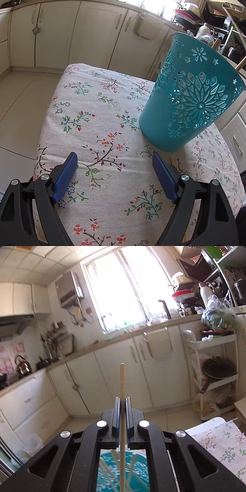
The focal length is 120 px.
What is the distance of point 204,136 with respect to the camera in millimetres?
260

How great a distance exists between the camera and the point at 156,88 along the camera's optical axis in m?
0.155

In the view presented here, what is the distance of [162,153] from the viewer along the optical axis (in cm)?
17.6

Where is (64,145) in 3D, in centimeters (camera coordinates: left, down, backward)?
(7.0, 2.7, -12.5)

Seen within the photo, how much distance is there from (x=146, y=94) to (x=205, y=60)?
0.199m

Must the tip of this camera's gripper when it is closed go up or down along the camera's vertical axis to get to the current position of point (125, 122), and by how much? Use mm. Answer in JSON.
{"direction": "up", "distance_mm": 36}

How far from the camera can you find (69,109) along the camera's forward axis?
0.163 metres

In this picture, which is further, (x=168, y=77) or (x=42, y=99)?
(x=42, y=99)

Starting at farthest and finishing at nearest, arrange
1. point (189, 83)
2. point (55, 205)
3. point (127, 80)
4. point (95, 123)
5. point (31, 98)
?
point (31, 98)
point (127, 80)
point (95, 123)
point (189, 83)
point (55, 205)

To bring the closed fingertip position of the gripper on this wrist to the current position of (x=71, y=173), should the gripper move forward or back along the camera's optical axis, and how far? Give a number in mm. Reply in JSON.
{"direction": "back", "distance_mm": 35}

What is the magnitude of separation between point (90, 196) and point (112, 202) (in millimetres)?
24

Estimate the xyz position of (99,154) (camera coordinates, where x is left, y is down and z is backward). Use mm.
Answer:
(28, 38, -137)

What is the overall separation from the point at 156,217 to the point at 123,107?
0.186m

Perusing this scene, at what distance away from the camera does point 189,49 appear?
0.287 feet

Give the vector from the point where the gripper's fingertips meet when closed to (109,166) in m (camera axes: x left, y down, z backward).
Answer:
(0.006, 0.017, 0.000)

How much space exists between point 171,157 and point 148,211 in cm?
9.5

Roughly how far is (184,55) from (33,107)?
0.836 metres

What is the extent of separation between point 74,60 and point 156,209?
1082mm

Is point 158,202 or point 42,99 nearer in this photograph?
point 158,202

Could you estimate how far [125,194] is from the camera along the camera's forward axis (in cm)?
11.3

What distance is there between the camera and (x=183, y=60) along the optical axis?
100mm

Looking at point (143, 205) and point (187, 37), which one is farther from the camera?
point (143, 205)

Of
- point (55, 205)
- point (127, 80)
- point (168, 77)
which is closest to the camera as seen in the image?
point (55, 205)

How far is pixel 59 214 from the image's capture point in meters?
0.073

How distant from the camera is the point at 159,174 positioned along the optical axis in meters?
0.102

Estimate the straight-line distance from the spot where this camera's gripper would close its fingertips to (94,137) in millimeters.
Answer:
36

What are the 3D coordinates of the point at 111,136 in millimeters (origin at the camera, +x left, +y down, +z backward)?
(15, 20, -161)
